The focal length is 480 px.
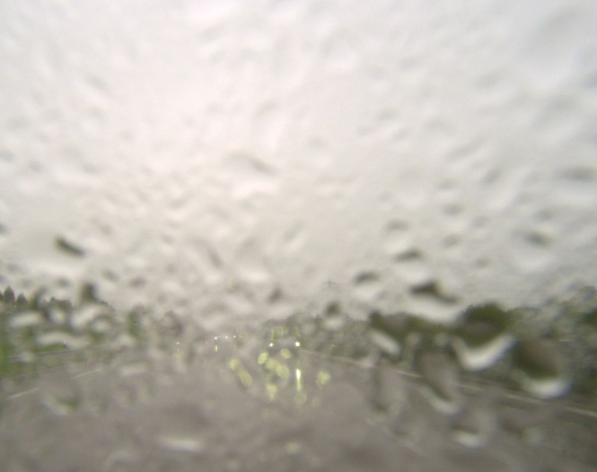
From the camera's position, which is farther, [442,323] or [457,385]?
[442,323]

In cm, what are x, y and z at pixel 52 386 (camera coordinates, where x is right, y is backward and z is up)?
(-792, -1381, -470)

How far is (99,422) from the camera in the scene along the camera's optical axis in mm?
8015

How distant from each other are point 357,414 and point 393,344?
13334 millimetres

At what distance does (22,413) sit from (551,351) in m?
12.1

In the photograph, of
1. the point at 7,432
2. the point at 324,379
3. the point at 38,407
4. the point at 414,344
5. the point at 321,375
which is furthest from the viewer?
the point at 414,344

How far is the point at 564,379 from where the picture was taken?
1108 centimetres

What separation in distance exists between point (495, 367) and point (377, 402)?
4.71 m

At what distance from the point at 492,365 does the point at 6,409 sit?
41.1 ft

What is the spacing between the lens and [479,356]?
14546 millimetres

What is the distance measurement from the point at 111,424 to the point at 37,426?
132 cm

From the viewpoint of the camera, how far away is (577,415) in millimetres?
10576

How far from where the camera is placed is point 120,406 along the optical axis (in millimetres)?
9886

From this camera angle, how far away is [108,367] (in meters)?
21.5

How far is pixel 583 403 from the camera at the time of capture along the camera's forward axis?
10.1 m

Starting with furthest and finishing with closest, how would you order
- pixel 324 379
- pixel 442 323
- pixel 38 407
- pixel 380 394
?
pixel 442 323 > pixel 324 379 > pixel 380 394 > pixel 38 407

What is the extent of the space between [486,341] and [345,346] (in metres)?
13.1

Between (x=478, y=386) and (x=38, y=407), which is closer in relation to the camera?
(x=38, y=407)

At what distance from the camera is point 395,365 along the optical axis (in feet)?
66.2

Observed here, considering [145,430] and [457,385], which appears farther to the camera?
[457,385]

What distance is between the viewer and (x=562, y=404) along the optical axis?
1043cm

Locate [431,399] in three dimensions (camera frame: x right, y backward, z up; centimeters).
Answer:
(291, -1103, -371)

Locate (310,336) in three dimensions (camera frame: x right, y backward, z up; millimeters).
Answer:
(790, -41241, -8686)
